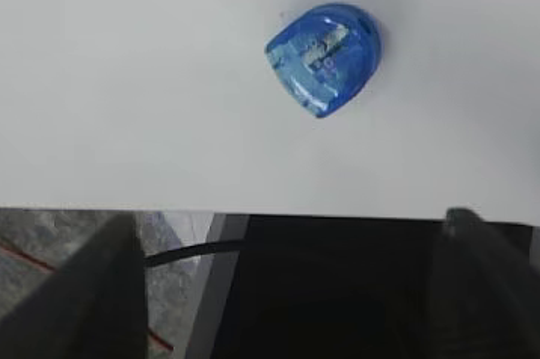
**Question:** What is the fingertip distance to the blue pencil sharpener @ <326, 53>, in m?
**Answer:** 0.154 meters

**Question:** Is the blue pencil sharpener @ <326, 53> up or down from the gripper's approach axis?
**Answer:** down

